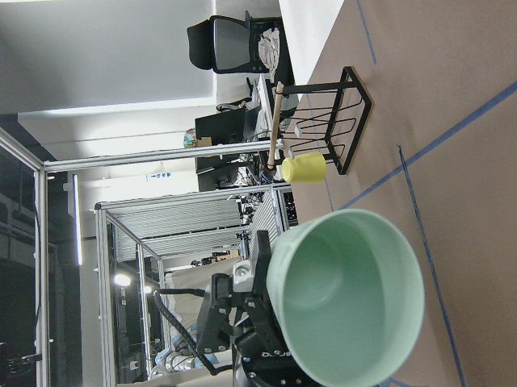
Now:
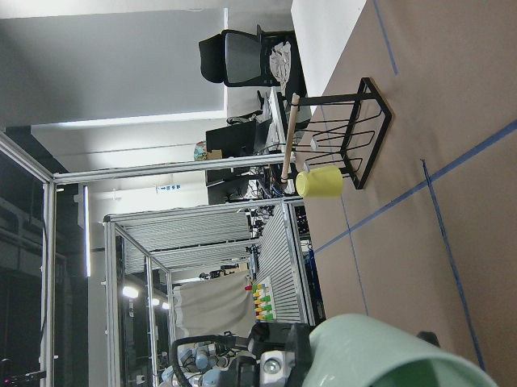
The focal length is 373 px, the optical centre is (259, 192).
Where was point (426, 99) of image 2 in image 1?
[402, 88]
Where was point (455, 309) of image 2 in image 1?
[427, 284]
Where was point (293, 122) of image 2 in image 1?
[278, 110]
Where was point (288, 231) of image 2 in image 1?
[277, 217]
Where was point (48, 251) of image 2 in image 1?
[41, 238]
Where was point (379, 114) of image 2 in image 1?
[360, 102]
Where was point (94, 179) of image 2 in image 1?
[84, 167]
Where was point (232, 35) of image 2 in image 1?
[220, 20]
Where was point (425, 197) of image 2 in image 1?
[401, 181]
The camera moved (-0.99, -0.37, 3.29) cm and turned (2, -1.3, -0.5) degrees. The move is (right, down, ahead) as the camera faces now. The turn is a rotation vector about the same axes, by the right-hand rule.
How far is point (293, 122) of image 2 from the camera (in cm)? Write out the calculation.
In image 1: (278, 110)
Lens distortion: small
With the camera's turn undone = (278, 110) rotated by (-2, 1.3, 0.5) degrees = (287, 124)
Disparity in x = 287 - 293 = -6 px, too small to triangulate
Estimated depth ≈ 76.8 cm
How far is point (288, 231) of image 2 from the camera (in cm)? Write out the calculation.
In image 1: (277, 217)
Lens distortion: small
With the camera's turn undone = (277, 217) rotated by (-2, 1.3, 0.5) degrees = (285, 230)
Disparity in x = 285 - 288 = -3 px, too small to triangulate
Estimated depth ≈ 204.6 cm
